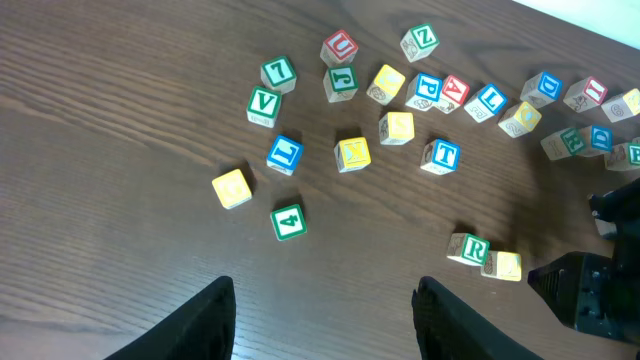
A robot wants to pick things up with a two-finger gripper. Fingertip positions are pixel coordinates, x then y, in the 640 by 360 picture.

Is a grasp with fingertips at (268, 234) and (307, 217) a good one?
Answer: Yes

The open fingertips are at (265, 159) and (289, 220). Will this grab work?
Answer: No

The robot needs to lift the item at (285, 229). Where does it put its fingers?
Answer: [[264, 230], [310, 215]]

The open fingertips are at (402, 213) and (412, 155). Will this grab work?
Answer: No

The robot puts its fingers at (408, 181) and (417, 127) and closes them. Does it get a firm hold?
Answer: No

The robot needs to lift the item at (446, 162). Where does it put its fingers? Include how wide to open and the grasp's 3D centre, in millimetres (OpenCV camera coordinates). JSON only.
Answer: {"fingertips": [[426, 186], [437, 131]], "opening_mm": 71, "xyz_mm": [132, -26, 391]}

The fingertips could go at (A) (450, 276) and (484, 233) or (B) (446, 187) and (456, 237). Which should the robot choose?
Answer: A

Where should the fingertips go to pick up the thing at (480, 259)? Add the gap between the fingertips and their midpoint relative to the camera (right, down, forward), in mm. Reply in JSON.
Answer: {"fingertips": [[459, 225], [468, 271]], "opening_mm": 53, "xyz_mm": [166, 79, 379]}

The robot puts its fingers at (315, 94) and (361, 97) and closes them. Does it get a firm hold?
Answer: Yes

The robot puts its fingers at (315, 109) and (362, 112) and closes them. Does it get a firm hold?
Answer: No

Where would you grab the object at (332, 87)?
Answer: [[310, 93], [364, 80]]

